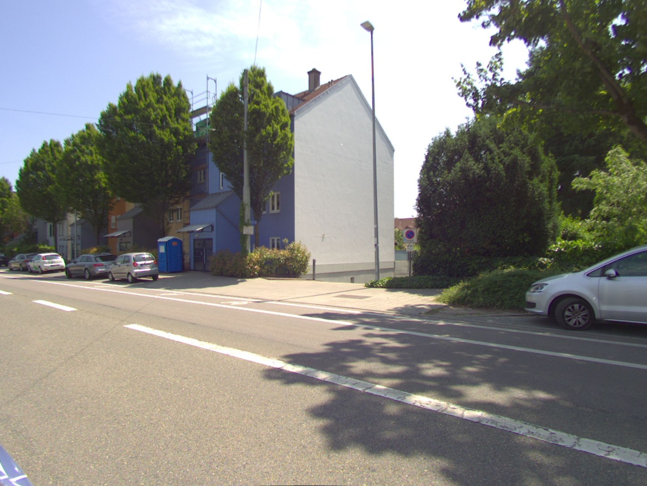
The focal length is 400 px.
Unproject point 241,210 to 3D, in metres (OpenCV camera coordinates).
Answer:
(-5.34, -2.05, 26.03)

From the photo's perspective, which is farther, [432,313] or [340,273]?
[340,273]

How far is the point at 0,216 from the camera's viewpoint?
2042 inches

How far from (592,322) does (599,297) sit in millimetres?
515

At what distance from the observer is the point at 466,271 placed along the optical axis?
1572 cm

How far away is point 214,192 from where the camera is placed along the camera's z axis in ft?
88.4

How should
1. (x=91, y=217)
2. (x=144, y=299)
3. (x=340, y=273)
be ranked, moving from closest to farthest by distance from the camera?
(x=144, y=299) → (x=340, y=273) → (x=91, y=217)

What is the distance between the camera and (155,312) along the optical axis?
9.45 m

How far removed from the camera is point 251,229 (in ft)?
69.1

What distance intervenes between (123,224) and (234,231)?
13.0 m

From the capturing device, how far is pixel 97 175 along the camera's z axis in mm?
33652

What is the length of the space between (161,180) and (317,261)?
37.7 ft

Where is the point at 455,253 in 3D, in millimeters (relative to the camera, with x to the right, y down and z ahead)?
(5139, 395, 15989)

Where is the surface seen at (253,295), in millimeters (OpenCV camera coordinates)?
(-2541, 1855, 14559)

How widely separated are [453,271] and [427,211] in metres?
2.47

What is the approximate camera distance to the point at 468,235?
1529 centimetres

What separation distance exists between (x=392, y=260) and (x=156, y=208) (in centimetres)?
1823

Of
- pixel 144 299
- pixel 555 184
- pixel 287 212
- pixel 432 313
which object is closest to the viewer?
pixel 432 313

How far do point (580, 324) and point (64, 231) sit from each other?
52974 millimetres

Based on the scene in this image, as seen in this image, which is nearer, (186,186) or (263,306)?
(263,306)

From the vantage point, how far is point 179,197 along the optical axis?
3179 cm

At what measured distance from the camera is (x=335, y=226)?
26.7 m

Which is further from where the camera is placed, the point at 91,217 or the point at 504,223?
the point at 91,217
